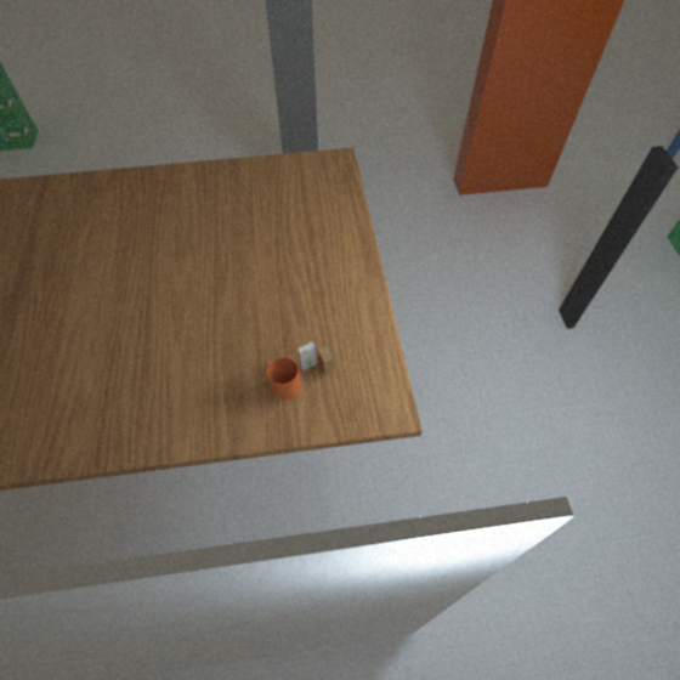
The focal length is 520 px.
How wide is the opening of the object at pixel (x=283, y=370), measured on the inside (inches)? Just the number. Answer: 2.7
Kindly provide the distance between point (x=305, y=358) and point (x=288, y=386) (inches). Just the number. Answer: 3.5
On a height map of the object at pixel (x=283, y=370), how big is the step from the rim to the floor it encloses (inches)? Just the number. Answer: 2.9
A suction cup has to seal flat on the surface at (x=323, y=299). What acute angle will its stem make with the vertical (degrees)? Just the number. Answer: 0
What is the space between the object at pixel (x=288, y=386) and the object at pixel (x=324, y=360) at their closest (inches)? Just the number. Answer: 2.3
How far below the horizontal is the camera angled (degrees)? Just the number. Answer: 57
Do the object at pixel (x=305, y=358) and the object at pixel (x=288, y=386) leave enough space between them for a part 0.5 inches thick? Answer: yes
